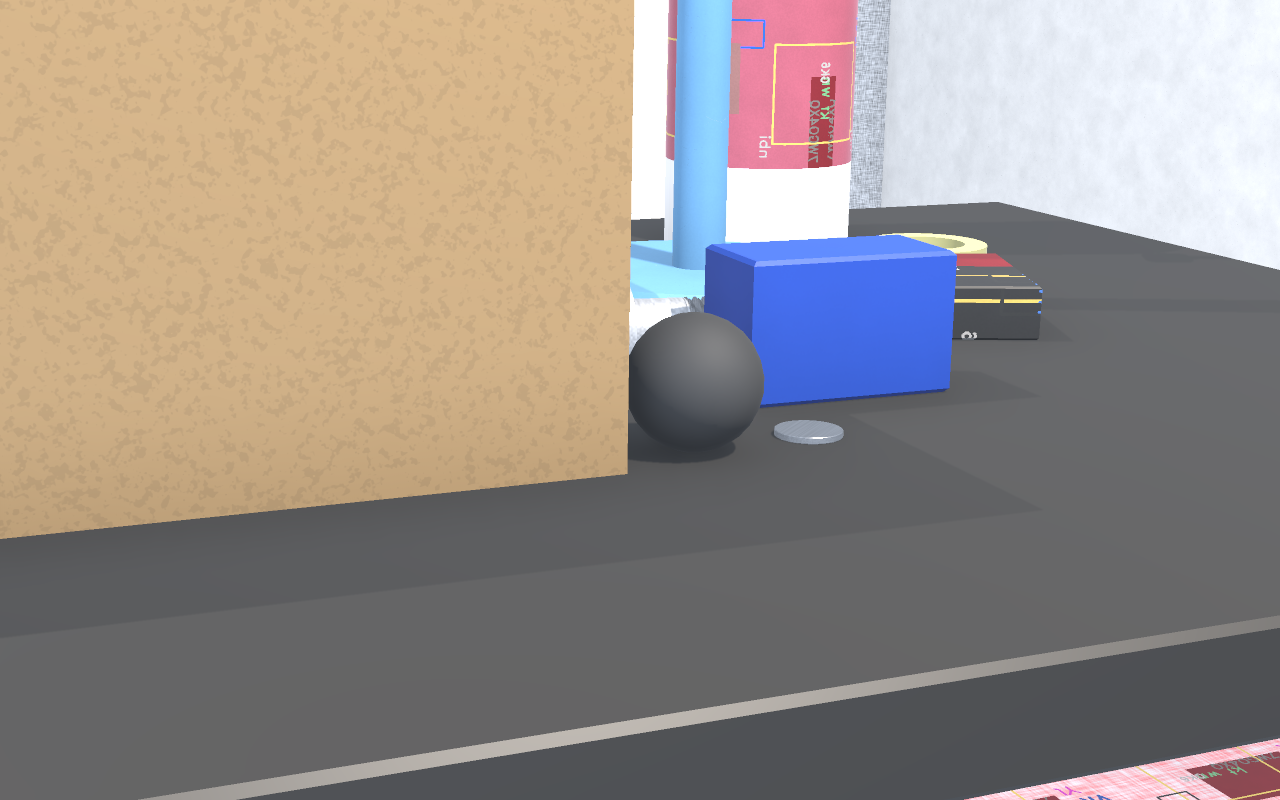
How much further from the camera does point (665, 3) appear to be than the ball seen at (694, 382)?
814 millimetres

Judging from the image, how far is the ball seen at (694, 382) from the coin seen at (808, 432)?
53 millimetres

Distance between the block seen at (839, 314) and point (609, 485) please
121 millimetres

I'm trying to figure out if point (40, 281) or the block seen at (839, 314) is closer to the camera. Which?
point (40, 281)

